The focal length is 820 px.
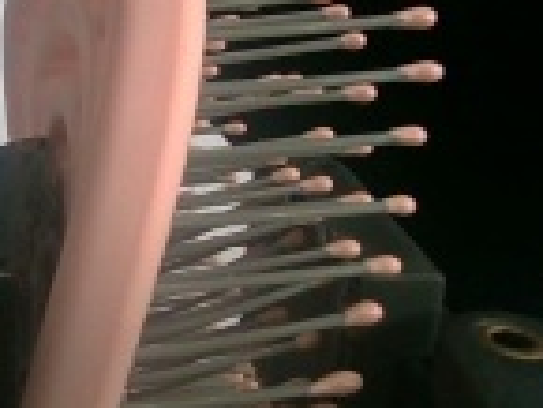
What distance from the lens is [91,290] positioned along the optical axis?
6.6cm

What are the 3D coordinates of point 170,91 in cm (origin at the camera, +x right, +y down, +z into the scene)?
(-0.8, -0.9, 6.7)

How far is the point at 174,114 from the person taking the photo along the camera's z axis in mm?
67

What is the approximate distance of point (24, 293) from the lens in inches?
3.01

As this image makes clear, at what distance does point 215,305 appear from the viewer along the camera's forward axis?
8.2 cm

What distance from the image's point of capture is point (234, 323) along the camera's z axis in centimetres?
8.3

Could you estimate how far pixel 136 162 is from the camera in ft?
0.21

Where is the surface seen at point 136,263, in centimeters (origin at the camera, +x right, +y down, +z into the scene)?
(-1.1, 0.5, 6.6)

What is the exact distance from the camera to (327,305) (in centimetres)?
8.4

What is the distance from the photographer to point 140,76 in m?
0.07

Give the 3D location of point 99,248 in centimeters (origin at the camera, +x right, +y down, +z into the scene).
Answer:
(-1.4, 0.4, 6.5)

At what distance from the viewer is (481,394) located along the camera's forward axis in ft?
0.23
